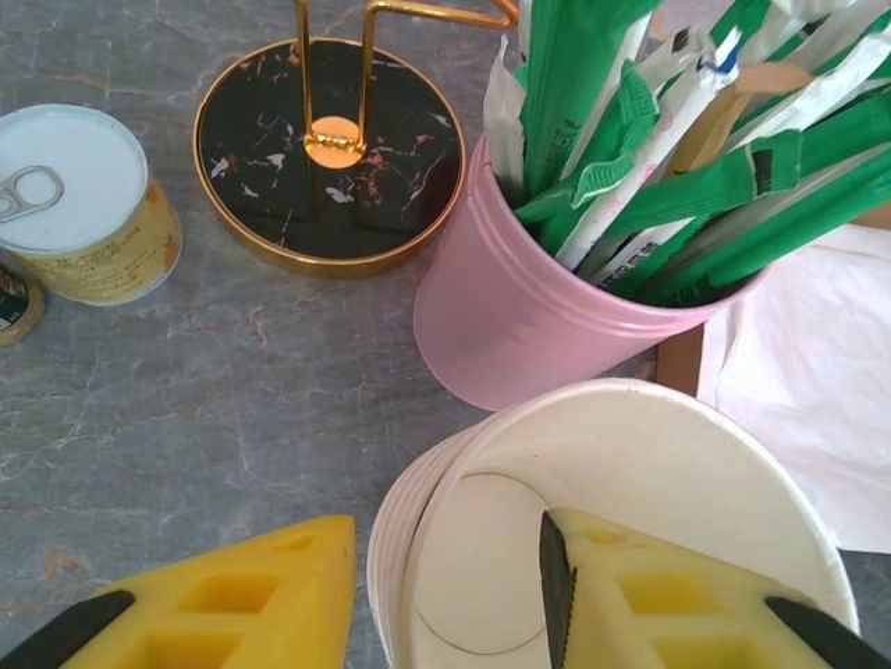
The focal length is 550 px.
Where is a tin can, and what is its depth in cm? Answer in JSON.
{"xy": [77, 202], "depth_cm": 23.7}
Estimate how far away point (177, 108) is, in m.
0.327
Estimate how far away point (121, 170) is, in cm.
24.3
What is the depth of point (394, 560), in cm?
11.0
